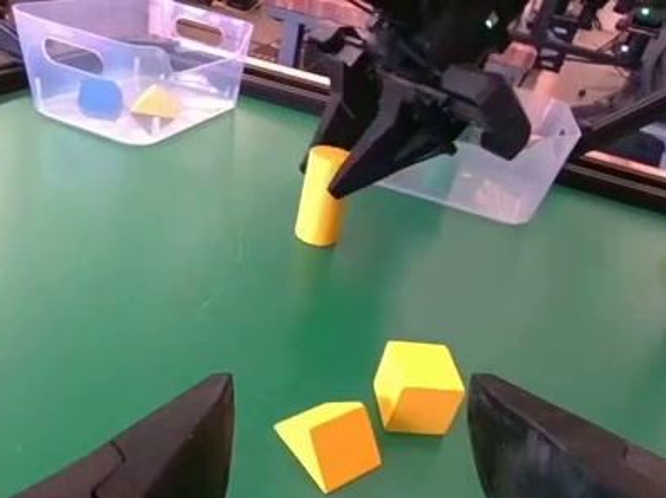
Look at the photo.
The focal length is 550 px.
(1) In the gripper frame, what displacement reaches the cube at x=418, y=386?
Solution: Right: 1.5 in; down: 2.2 in; forward: 4.4 in
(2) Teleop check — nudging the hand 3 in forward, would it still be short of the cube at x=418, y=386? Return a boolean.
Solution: True
